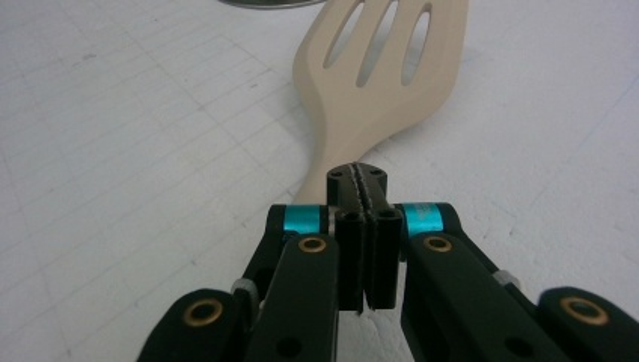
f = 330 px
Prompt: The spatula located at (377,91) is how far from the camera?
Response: 14.9 cm.

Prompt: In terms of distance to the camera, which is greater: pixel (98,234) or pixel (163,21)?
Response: Pixel (163,21).

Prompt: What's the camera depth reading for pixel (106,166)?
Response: 16.0 cm.

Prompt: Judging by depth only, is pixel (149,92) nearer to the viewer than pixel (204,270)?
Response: Nope.

